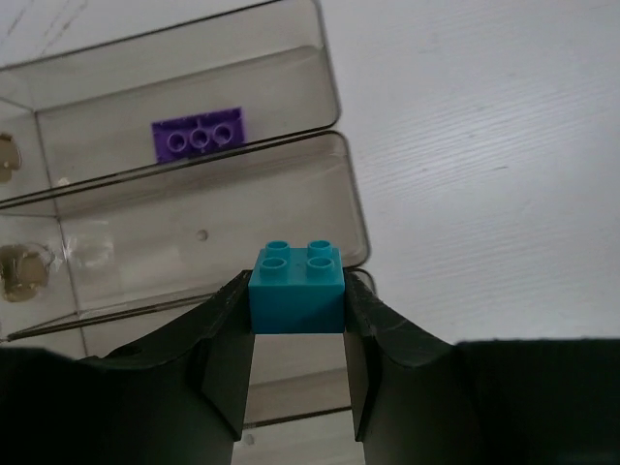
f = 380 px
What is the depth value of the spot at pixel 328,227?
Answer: I'd estimate 10.7 in.
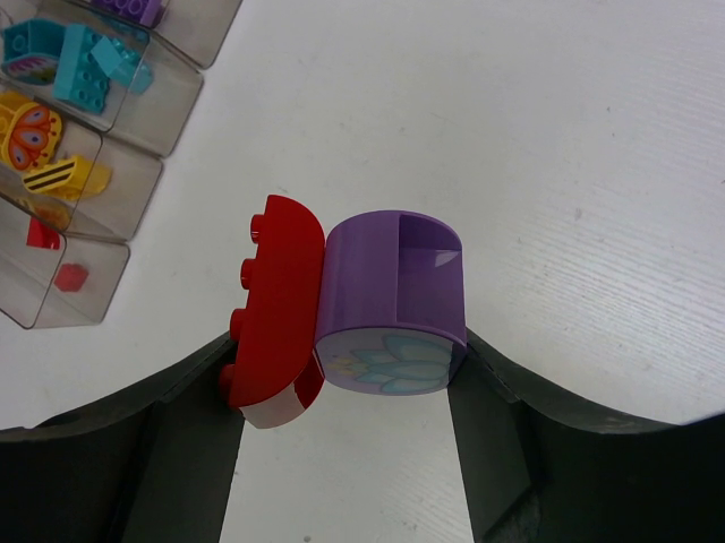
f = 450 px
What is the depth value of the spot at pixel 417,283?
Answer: I'd estimate 4.4 in.
